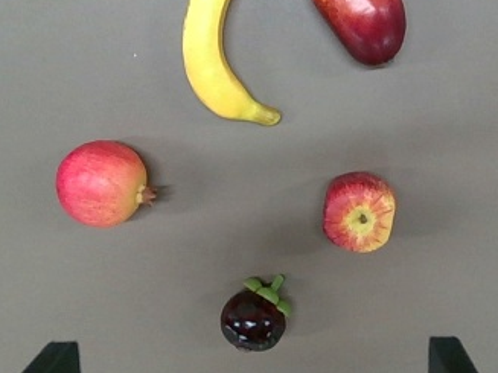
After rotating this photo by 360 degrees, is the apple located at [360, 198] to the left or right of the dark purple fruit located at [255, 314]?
right

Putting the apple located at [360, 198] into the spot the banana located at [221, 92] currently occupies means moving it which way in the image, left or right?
left

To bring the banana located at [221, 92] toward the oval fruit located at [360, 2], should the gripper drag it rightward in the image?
yes

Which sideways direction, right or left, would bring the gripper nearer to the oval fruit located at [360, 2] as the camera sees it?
right

